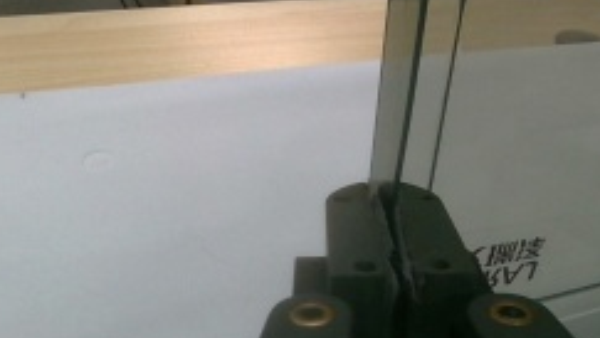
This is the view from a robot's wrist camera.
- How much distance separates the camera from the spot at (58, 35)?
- Looks like 31.6cm.
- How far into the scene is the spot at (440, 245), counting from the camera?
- Around 8.3cm.
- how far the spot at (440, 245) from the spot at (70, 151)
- 18.4cm or so.
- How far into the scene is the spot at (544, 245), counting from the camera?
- 14.7cm, roughly.
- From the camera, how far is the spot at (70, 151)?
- It's 22.5cm away.
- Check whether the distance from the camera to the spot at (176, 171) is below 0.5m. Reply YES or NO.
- YES
